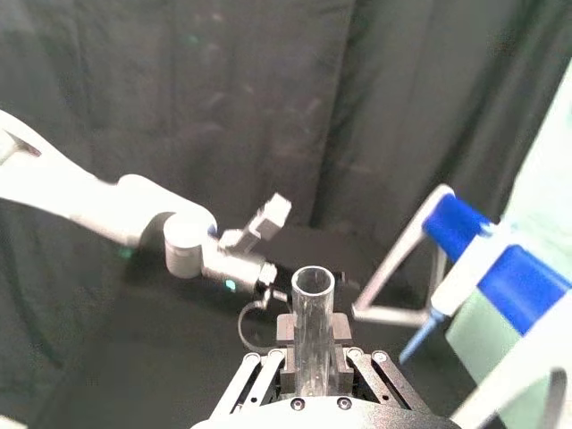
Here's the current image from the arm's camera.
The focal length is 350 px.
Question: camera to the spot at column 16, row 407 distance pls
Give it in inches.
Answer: That's 44.4 in.

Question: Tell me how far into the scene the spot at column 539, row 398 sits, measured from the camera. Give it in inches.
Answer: It's 30.1 in away.

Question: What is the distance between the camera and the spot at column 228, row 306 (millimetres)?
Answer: The camera is 617 mm from the spot at column 228, row 306.

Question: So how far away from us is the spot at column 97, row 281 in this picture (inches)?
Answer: The spot at column 97, row 281 sits about 40.1 in away.

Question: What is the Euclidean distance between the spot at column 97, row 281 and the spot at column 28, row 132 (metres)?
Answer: Roughly 0.629 m in a straight line.

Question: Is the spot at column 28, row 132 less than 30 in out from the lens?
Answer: Yes.

